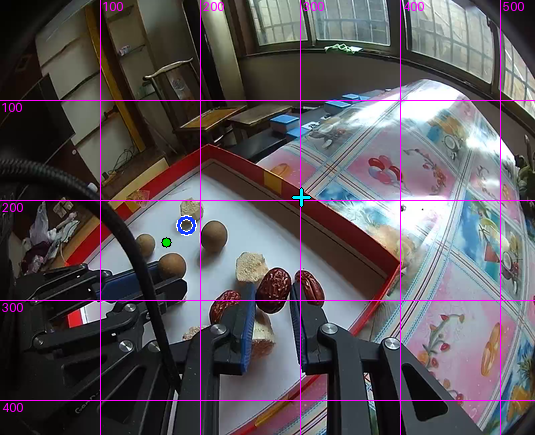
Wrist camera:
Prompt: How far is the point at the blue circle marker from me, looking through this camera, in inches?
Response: 8.0in.

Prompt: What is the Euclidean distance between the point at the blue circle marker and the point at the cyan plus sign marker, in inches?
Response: 4.8in.

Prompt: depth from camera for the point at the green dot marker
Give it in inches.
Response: 7.7in.

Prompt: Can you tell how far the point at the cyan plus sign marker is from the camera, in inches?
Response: 6.9in.

